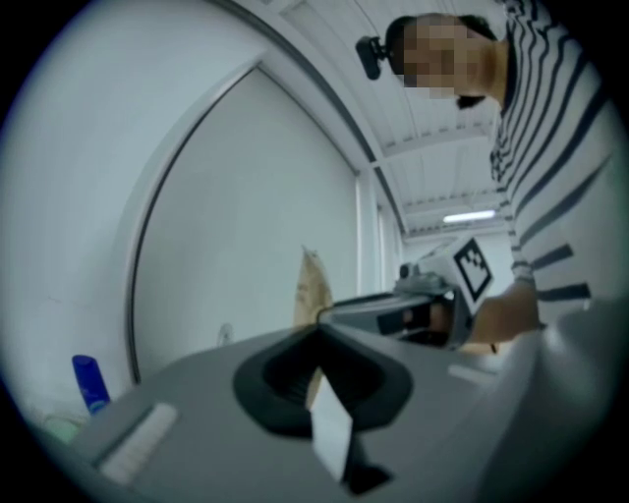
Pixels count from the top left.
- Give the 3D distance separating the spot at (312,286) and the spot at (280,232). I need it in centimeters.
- 59 centimetres
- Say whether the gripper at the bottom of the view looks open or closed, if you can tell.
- I can't tell for certain whether the gripper is open or closed from this view.
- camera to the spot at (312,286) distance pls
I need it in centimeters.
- 15 centimetres
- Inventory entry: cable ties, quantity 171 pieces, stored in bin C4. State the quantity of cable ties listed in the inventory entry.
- The entry lists 171 pieces of cable ties.
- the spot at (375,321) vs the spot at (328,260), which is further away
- The spot at (328,260)
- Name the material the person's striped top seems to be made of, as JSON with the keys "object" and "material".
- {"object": "striped top", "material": "fabric"}
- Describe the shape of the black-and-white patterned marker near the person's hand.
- It is a square, seen tilted so that it looks like a diamond.
